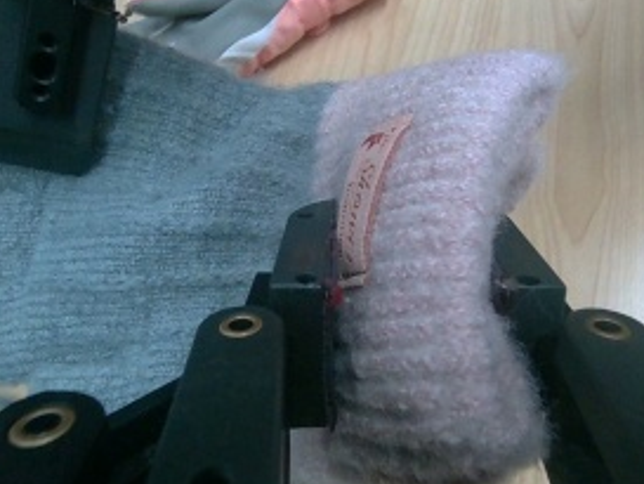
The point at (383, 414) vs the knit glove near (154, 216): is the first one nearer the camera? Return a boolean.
true
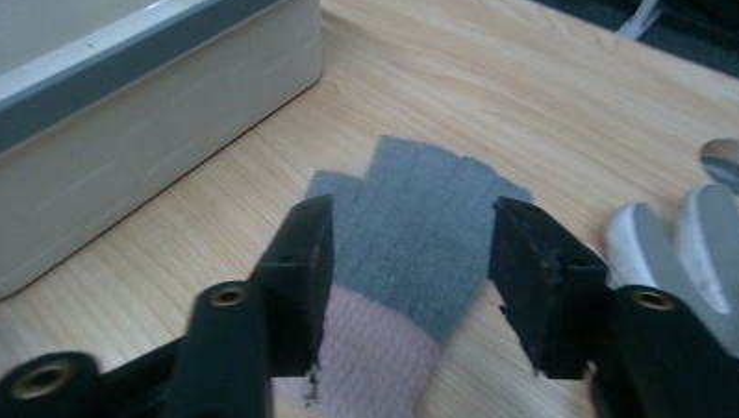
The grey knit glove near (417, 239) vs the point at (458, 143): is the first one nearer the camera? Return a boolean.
true
